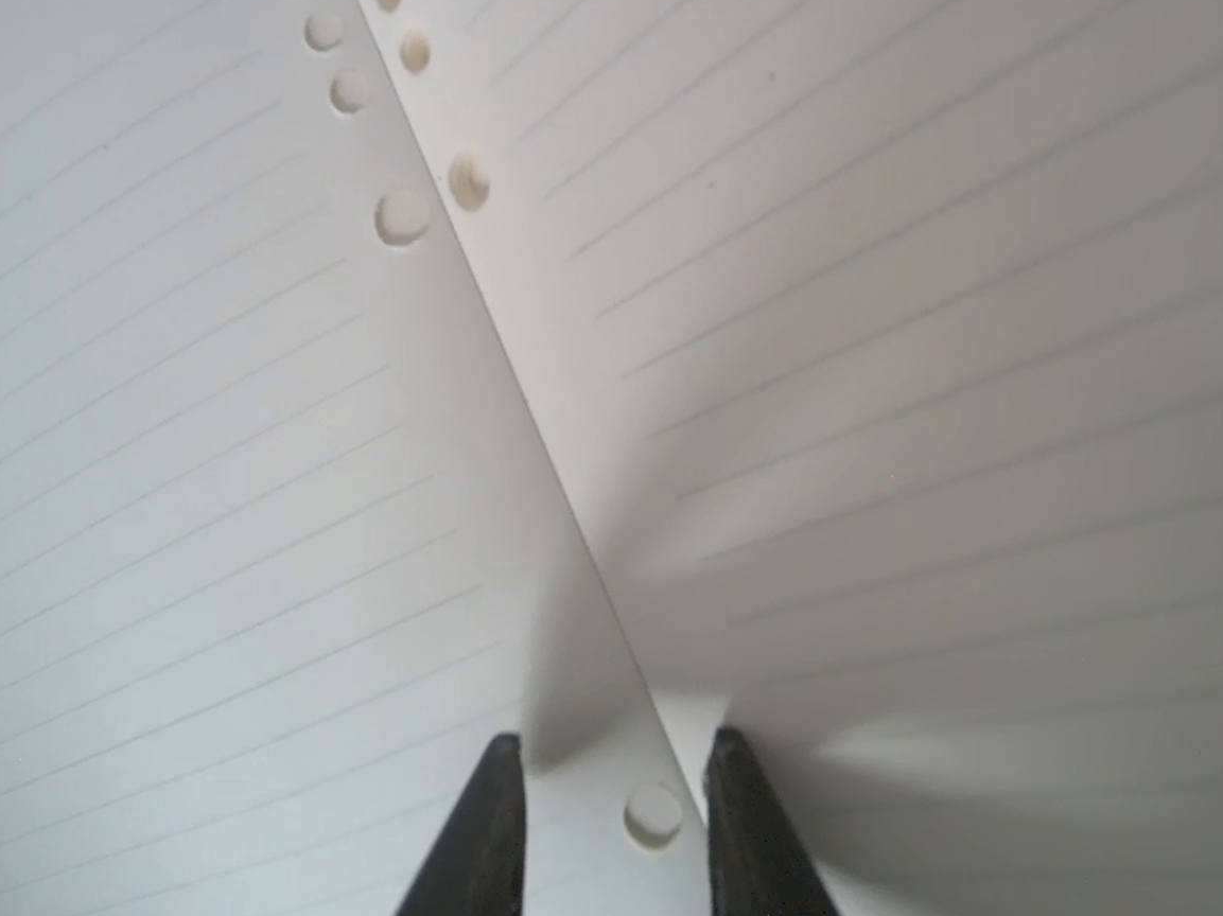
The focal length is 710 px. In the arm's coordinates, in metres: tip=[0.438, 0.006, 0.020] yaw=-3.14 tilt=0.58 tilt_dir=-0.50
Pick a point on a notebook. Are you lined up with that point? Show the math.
Notebook: pixel (866, 253)
Where the gripper would land: (656, 757)
Error right in the image ≈ 0.023 m
Error up in the image ≈ 0.065 m
Image right, in the arm's axes = (cos(yaw), sin(yaw)) = (cos(-3.14), sin(-3.14)) = (-1.000, -0.002)
Image up, in the arm's axes = (-sin(yaw), cos(yaw)) = (0.002, -1.000)
Move = error right * image right + error up * image up = 0.023 * (-1.000, -0.002) + 0.065 * (0.002, -1.000) = (-0.023, -0.065) m
Target = tip + move = (0.438, 0.006) + (-0.023, -0.065) = (0.415, -0.059) m
Distance to move = sqrt((-0.023)^2 + (-0.065)^2) = 0.069 m
Lined up (within 0.02 m)? 0.069 >= 0.02, so no
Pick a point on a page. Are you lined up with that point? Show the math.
Page: pixel (88, 346)
Where the gripper would land: (656, 757)
Error right in the image ≈ -0.094 m
Error up in the image ≈ 0.049 m
Image right, in the arm's axes = (cos(yaw), sin(yaw)) = (cos(-3.14), sin(-3.14)) = (-1.000, -0.002)
Image up, in the arm's axes = (-sin(yaw), cos(yaw)) = (0.002, -1.000)
Move = error right * image right + error up * image up = -0.094 * (-1.000, -0.002) + 0.049 * (0.002, -1.000) = (0.094, -0.049) m
Target = tip + move = (0.438, 0.006) + (0.094, -0.049) = (0.532, -0.043) m
Distance to move = sqrt(0.094^2 + (-0.049)^2) = 0.106 m
Lined up (within 0.02 m)? 0.106 >= 0.02, so no
